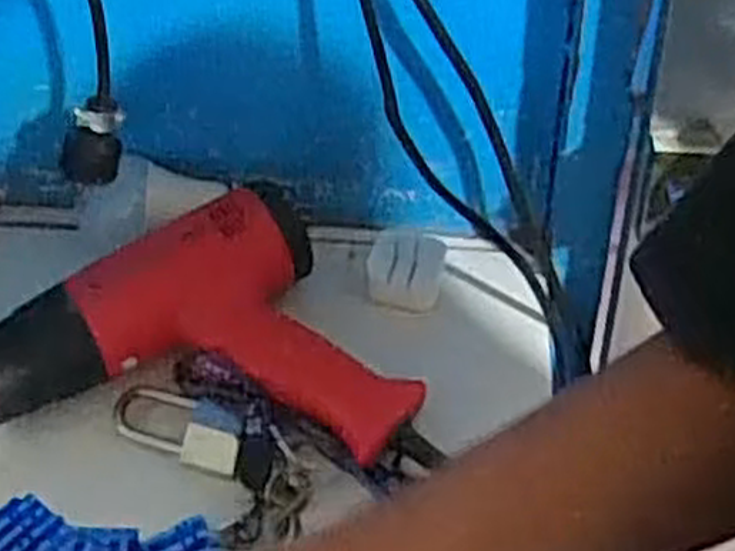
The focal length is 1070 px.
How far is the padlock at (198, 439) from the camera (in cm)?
61.6
